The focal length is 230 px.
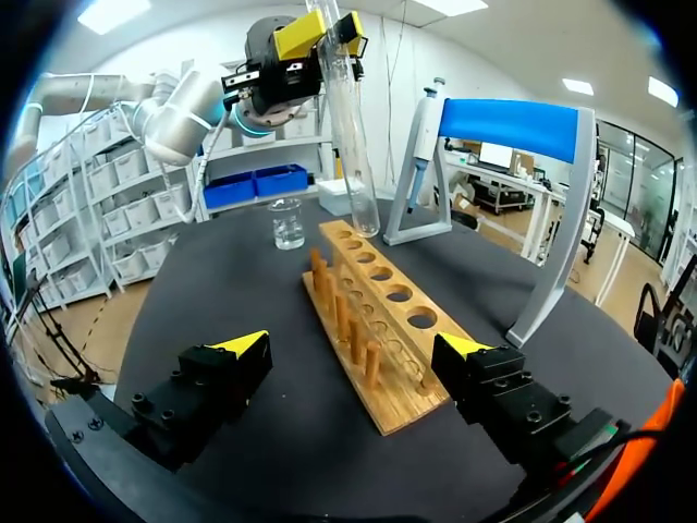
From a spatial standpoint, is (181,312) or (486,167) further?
(486,167)

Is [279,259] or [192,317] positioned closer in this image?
[192,317]

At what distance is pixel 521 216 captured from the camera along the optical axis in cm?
278.2

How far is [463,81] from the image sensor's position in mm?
2402

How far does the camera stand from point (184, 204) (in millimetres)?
1456

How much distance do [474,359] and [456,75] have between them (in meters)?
3.763

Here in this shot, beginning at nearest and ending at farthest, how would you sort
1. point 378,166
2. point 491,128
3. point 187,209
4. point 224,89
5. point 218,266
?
point 224,89
point 491,128
point 218,266
point 187,209
point 378,166

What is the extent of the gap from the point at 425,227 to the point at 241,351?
1.452 ft

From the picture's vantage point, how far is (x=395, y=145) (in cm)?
249.4

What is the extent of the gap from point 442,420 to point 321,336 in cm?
15.5

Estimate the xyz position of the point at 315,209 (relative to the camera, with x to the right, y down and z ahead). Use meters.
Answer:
(-0.104, -0.123, 0.619)

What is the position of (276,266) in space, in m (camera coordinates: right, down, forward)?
(-0.130, 0.020, 0.374)

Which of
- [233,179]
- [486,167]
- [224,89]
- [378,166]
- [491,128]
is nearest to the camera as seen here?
[224,89]

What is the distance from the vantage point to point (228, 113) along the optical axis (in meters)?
0.220

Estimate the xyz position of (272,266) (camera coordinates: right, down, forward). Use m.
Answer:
(-0.136, 0.020, 0.374)

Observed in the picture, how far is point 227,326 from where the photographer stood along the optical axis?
0.250 meters

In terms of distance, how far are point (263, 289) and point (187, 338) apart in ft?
0.445

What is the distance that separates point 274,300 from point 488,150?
2273 mm

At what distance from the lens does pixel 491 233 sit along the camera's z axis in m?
2.236

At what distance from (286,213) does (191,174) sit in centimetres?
158.4

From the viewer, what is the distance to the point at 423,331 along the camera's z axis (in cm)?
13.9

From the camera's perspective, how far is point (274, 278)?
343mm
